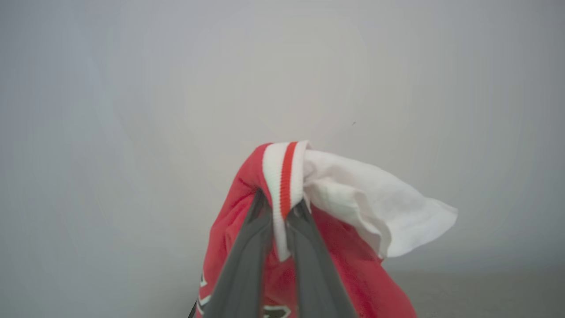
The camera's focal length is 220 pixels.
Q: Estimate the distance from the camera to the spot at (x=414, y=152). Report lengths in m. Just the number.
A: 0.446
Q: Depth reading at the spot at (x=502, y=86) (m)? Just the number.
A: 0.360
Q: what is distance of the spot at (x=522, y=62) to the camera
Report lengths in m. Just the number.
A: 0.320
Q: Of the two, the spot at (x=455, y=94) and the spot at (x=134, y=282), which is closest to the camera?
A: spot at (x=455, y=94)
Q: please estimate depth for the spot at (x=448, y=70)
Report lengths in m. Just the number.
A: 0.369
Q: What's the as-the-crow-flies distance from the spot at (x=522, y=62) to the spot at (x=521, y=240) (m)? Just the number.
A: 0.442
